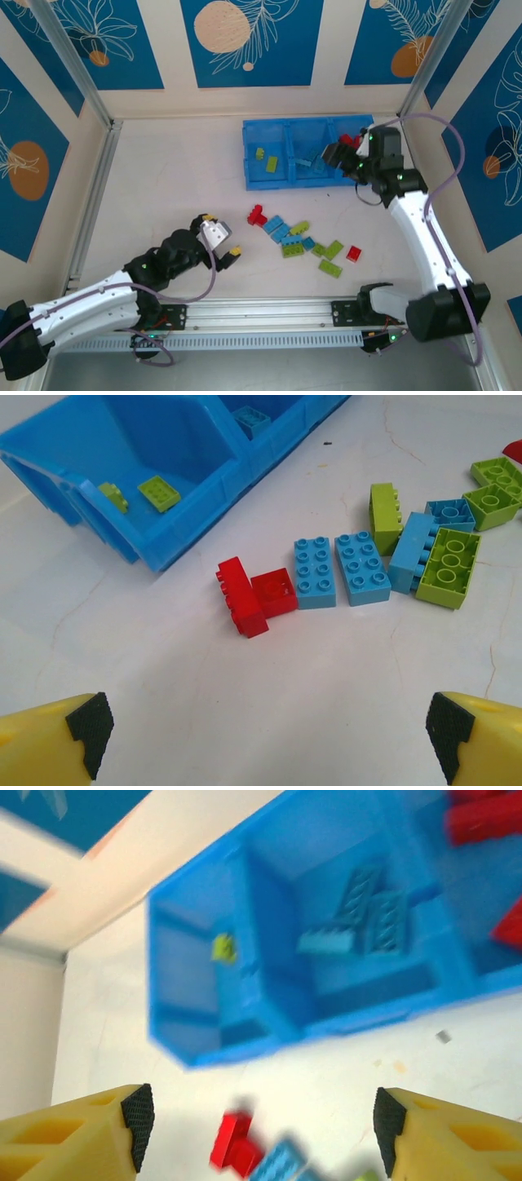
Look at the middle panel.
Estimate the straight-line distance from the gripper tips to the legos at x=315, y=571. (Unit: meters)
0.189
